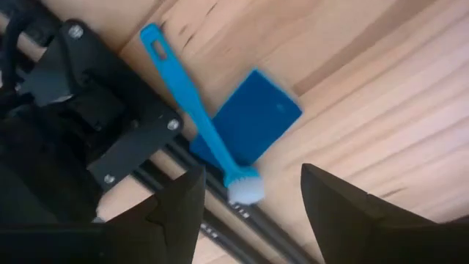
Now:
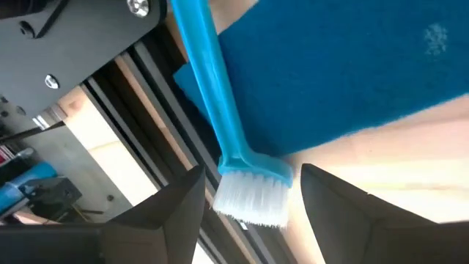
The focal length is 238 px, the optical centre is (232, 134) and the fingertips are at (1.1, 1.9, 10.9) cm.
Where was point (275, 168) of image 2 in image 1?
[251, 170]
